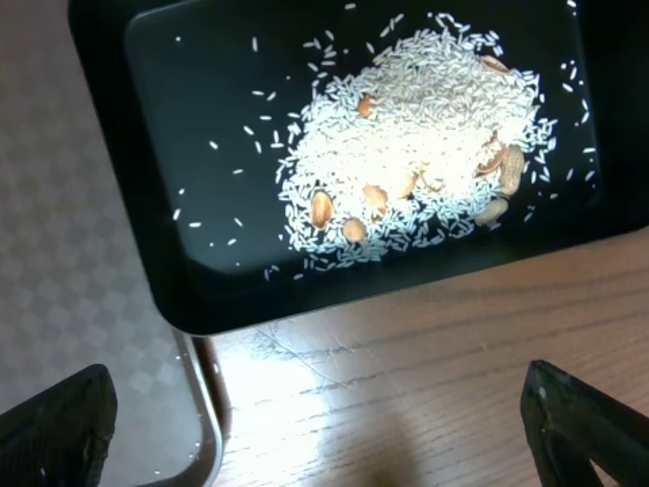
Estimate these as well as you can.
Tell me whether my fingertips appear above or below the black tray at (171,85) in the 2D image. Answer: below
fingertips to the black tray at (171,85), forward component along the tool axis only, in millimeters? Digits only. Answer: 187
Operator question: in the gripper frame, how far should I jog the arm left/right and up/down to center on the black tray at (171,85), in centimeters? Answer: 7.9 to the left, 4.9 up
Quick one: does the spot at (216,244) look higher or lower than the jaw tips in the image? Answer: higher
